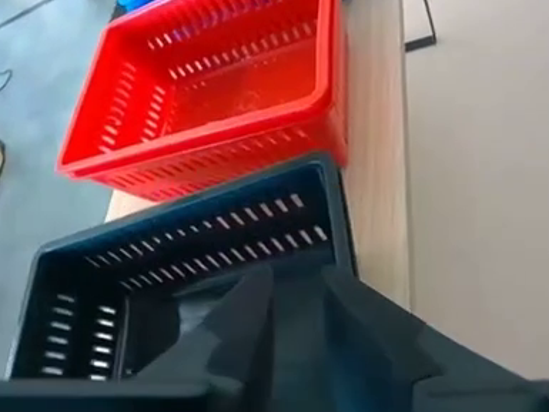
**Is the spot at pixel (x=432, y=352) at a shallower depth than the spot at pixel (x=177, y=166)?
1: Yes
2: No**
1

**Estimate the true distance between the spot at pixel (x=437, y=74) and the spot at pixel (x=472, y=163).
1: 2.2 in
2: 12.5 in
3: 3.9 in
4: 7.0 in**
3

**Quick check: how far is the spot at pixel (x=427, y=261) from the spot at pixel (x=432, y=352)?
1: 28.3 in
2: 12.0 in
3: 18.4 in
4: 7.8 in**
2

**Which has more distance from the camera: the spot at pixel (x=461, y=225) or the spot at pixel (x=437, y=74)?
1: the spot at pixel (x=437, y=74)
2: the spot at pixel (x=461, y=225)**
1

